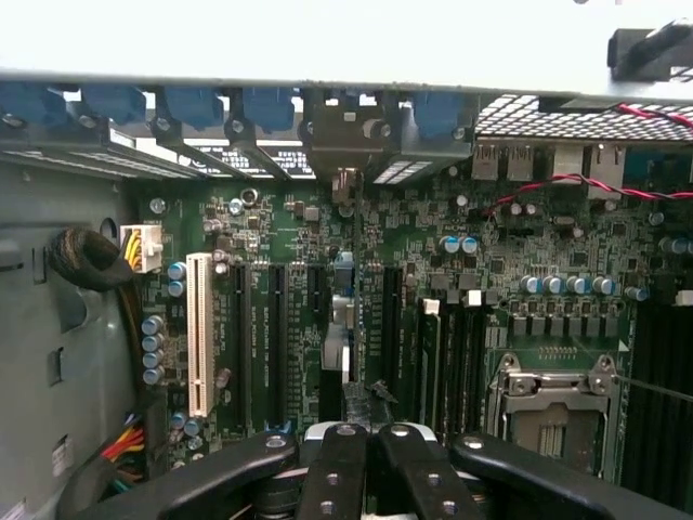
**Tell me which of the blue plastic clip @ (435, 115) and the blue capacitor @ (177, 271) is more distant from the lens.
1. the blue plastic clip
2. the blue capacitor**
2.

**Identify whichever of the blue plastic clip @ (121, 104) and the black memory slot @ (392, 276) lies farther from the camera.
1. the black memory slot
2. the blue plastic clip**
1.

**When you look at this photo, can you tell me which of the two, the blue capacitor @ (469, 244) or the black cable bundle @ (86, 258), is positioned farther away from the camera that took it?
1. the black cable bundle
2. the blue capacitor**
2.

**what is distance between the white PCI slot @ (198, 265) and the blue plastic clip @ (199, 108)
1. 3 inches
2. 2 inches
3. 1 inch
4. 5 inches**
4.

